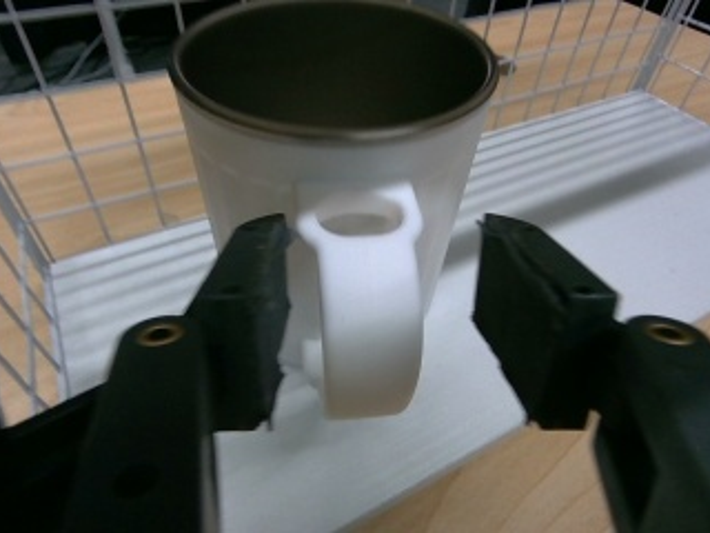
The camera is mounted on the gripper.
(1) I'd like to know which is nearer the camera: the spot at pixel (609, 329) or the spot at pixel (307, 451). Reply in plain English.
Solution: Closer: the spot at pixel (609, 329)
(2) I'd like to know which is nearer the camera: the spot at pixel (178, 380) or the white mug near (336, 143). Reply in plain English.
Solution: Closer: the spot at pixel (178, 380)
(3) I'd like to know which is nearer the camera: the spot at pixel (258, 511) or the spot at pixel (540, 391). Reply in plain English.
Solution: Closer: the spot at pixel (540, 391)
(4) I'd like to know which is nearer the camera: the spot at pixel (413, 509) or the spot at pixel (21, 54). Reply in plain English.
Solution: Closer: the spot at pixel (413, 509)
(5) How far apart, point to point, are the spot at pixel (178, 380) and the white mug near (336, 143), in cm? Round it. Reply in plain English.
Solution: Looks like 6 centimeters.
